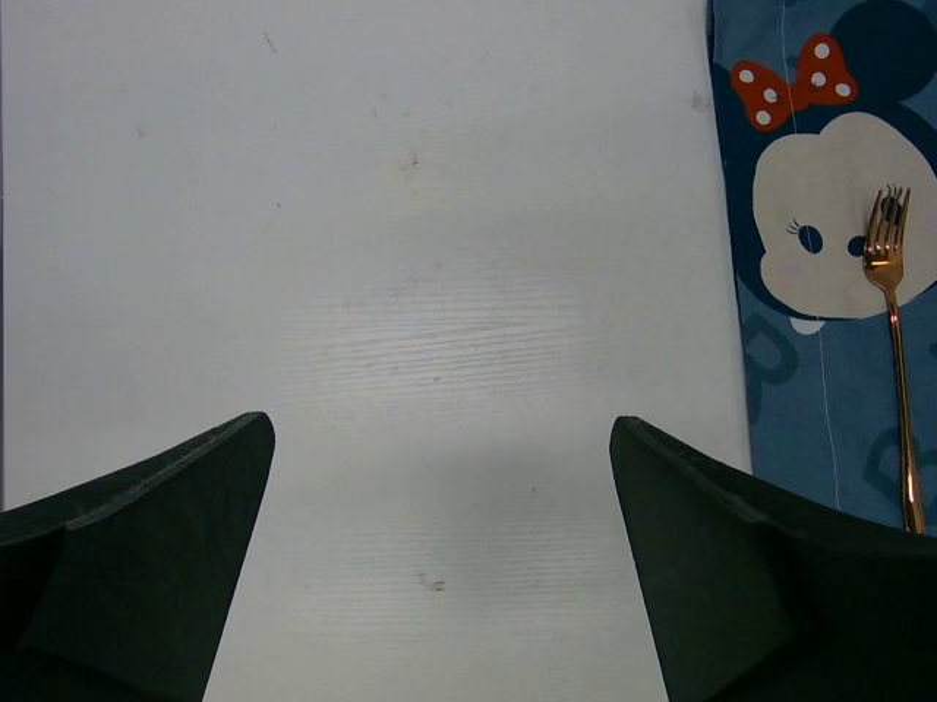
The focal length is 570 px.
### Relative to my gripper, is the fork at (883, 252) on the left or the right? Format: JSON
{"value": "right"}

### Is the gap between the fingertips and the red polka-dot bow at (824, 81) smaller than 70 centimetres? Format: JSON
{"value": true}

